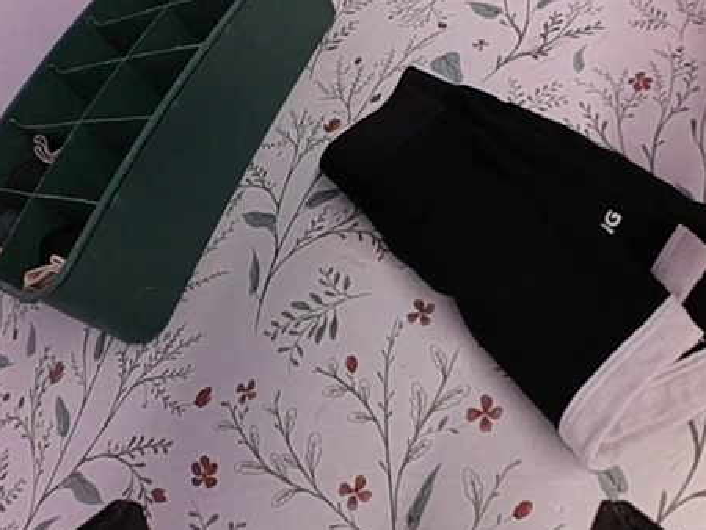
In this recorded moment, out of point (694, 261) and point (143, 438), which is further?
point (143, 438)

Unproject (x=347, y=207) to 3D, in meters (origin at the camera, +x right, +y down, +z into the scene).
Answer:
(-0.003, -0.030, 0.282)

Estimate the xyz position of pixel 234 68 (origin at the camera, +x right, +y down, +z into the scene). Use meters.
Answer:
(-0.069, -0.114, 0.292)

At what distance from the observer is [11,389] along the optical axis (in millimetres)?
329

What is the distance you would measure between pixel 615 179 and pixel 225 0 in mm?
285

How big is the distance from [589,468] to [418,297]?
0.348 feet

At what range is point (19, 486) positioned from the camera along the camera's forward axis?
28.3cm

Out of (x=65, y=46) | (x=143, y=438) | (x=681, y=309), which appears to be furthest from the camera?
(x=65, y=46)

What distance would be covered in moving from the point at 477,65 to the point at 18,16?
0.395 m

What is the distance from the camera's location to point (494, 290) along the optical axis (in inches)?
8.15

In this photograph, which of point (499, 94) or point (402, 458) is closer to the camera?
point (402, 458)

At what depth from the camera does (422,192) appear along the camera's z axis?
240 mm

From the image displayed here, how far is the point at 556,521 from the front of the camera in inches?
6.79

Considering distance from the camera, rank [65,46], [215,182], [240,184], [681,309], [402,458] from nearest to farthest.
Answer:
[681,309] < [402,458] < [215,182] < [240,184] < [65,46]

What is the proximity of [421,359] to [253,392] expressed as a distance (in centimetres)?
8.4

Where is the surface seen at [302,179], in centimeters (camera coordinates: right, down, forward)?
(-3.0, -4.9, 30.6)

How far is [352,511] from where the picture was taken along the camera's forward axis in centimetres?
20.5

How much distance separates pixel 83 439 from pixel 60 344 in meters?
0.080

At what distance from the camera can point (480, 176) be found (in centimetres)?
23.1

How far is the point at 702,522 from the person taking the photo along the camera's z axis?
14.9 cm

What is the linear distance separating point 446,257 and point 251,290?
0.110 m

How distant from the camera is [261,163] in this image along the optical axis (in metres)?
0.327

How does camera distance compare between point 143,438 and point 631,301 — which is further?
point 143,438
